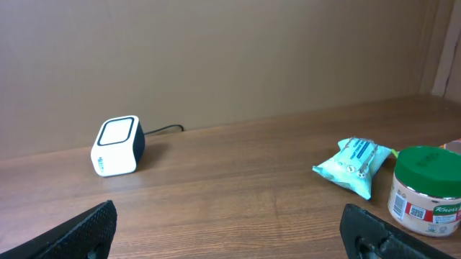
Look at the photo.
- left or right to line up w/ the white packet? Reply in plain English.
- Should be right.
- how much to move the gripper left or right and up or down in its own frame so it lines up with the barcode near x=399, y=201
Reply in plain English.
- The gripper should go 202 millimeters right and 122 millimeters down.
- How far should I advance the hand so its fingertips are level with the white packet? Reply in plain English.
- Looks like 211 millimeters.
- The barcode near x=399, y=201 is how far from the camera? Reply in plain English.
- Estimated at 274 millimeters.
